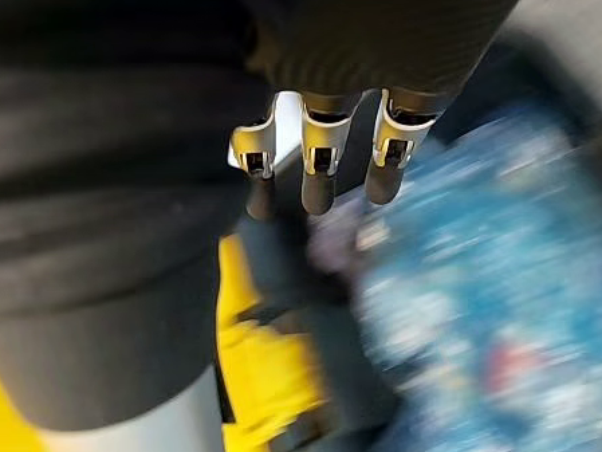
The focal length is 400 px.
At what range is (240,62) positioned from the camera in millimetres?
51

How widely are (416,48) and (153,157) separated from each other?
1.87 inches

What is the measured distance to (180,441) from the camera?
2.39 inches

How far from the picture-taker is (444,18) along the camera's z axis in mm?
64

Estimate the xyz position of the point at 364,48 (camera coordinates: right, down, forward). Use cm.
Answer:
(1.0, -2.8, 6.5)

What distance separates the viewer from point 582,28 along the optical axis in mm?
552

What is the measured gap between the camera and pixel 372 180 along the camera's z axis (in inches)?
6.48

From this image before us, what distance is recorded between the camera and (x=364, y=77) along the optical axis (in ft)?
0.24

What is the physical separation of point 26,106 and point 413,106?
0.305 ft

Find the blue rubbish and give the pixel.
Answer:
(508, 295)

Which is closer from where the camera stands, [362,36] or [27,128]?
[27,128]

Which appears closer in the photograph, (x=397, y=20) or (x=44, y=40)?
(x=44, y=40)

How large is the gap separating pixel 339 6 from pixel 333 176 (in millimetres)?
111

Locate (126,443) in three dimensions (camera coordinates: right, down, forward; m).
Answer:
(-0.025, 0.031, 0.057)

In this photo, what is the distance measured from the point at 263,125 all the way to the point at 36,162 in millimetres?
98

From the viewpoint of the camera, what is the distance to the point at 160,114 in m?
0.05

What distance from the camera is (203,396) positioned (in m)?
0.06
